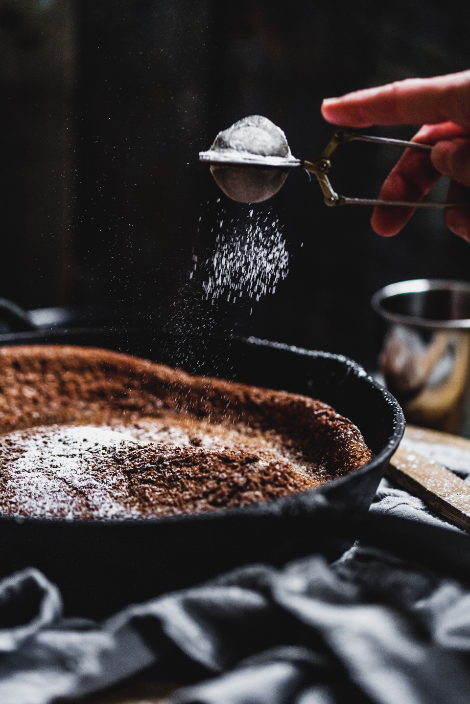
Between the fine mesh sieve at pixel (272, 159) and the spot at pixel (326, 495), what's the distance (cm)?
Around 16.8cm
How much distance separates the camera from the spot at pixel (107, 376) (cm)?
Around 57.2cm
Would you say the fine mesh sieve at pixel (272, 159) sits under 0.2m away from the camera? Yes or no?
No
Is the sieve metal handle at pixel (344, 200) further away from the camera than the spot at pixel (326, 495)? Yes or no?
Yes
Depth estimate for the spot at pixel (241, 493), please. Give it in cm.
Around 38.2cm
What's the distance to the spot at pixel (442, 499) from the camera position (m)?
Around 0.446m
